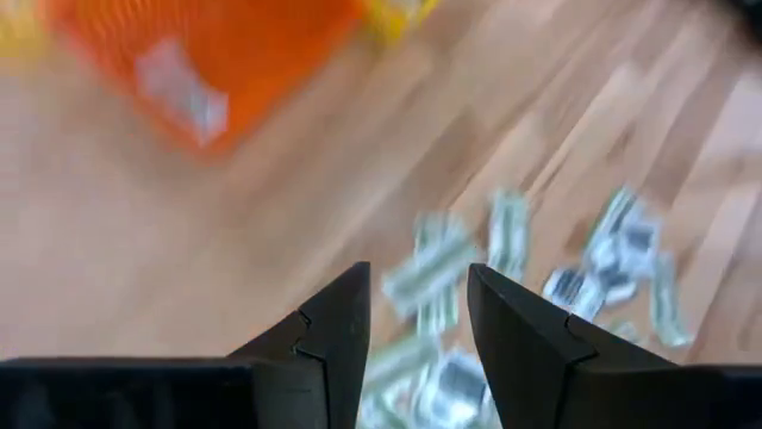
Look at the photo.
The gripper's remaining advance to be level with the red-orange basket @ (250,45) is 203mm.
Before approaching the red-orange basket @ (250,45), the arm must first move 106mm left and 77mm up.
